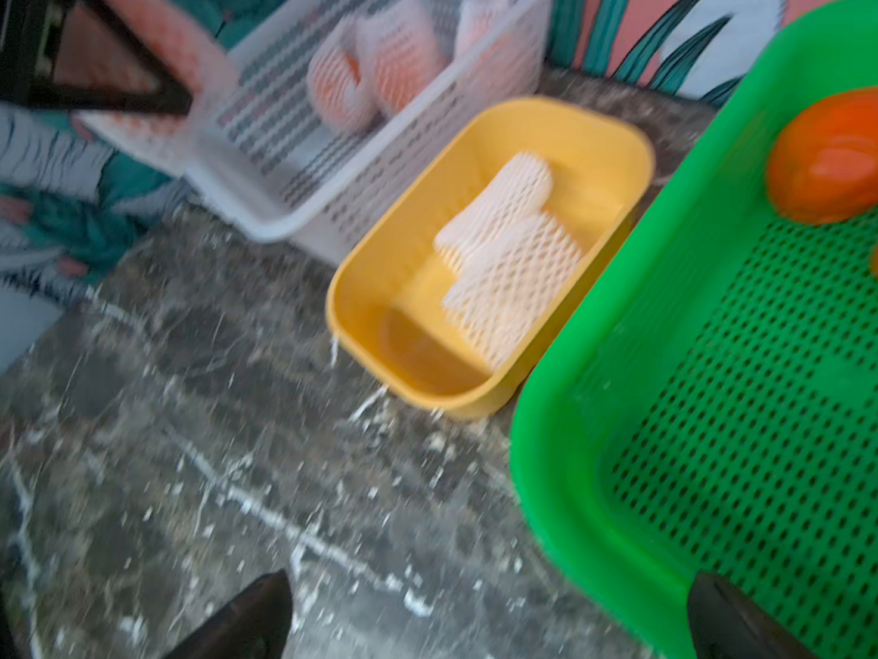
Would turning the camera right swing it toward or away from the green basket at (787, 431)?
Toward
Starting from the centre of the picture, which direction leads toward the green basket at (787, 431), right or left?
Right
